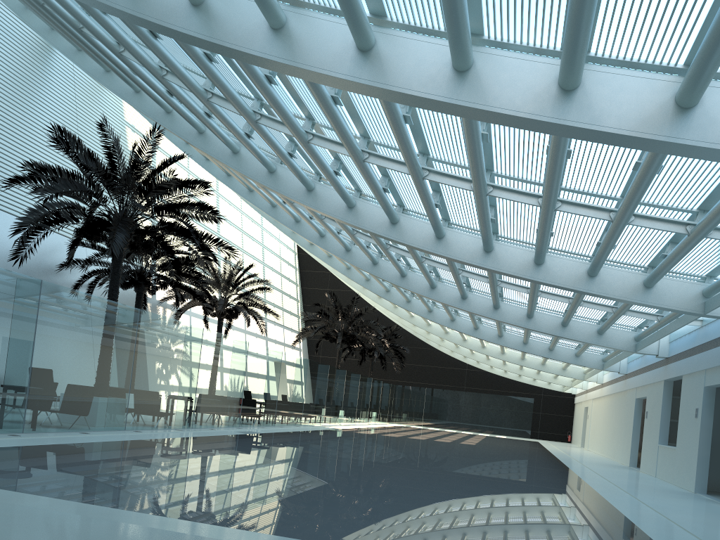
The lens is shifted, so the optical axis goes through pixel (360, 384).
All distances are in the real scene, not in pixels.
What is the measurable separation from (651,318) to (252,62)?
1079 cm

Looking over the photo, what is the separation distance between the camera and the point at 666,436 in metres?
16.5

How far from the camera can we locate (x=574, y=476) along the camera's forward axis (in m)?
14.5

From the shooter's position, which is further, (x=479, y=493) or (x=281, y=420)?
(x=281, y=420)

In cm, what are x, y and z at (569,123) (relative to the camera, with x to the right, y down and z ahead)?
(180, -225, 529)

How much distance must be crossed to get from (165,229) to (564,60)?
10.9 metres

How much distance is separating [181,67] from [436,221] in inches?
185

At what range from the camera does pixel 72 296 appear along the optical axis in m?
11.3

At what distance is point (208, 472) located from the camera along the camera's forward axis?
27.8 feet

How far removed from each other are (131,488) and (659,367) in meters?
15.3

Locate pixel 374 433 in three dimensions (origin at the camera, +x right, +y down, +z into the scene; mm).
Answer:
(595, 2038, 25286)

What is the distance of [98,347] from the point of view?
12073 millimetres

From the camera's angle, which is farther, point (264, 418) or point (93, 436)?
point (264, 418)

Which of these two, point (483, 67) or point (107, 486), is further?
point (107, 486)

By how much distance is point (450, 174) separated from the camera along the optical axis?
8.74m

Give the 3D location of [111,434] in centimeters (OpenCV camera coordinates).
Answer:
(-491, 100, 1210)

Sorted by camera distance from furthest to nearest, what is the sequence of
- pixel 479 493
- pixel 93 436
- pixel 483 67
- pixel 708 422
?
pixel 708 422
pixel 93 436
pixel 479 493
pixel 483 67

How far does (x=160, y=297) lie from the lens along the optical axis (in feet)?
86.0

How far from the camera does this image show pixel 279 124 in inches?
374

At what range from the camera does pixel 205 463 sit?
947 centimetres

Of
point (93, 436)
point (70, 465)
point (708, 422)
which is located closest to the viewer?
point (70, 465)

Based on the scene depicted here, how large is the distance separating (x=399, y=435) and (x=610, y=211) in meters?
18.2

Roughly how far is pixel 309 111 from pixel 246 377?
10870mm
